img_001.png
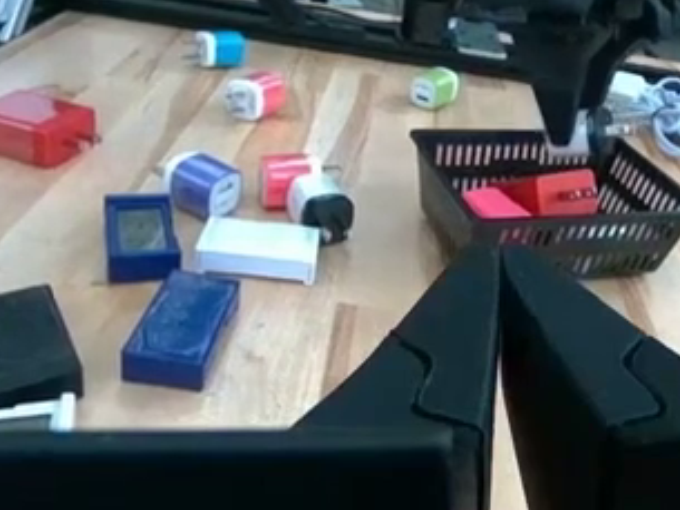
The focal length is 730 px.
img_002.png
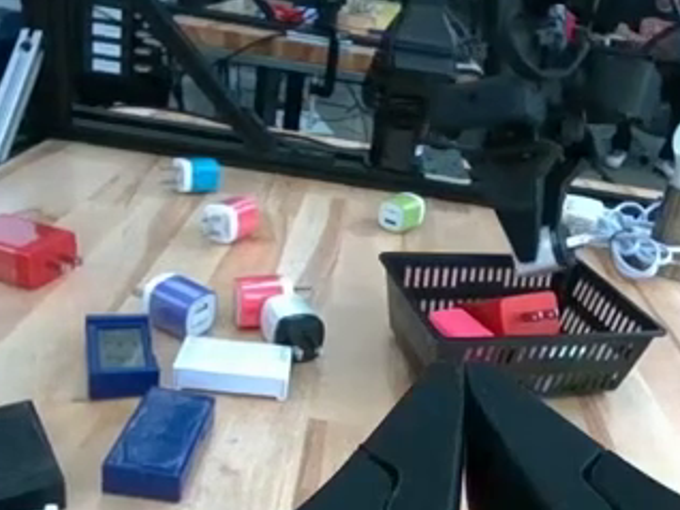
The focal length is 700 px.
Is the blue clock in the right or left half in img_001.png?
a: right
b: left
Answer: b: left
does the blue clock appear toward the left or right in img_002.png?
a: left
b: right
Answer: a: left
